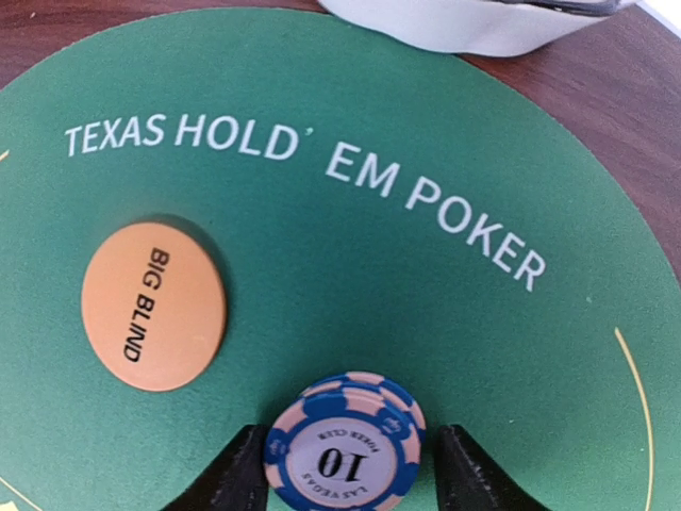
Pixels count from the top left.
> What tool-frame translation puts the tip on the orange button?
left: 0.056 meters, up: 0.037 meters and forward: 0.016 meters
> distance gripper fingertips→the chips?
0.013 meters
